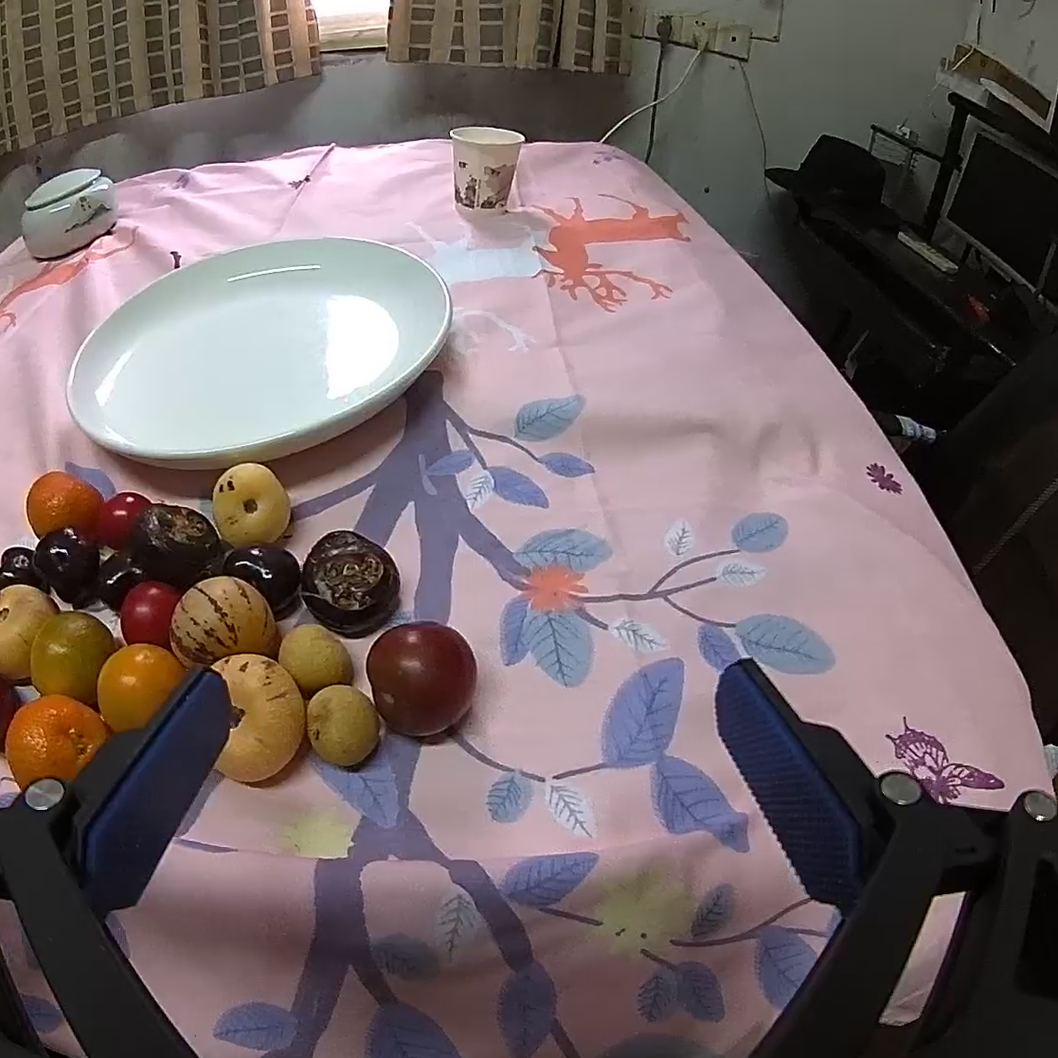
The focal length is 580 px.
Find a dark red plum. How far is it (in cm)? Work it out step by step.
Position in the image: (421, 678)
Edges: (372, 696), (477, 663)
Size in pixels = sqrt((477 - 372)**2 + (696 - 663)**2) = 110 px
Physical size ~ 3.8 cm
Depth = focal length * physical size / size in pixels = 580 * 3.8 / 110 = 20.0 cm
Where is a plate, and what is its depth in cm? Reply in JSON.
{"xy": [125, 403], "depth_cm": 32.1}
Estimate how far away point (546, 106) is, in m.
1.037
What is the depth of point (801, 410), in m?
0.324
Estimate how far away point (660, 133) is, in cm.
106.3
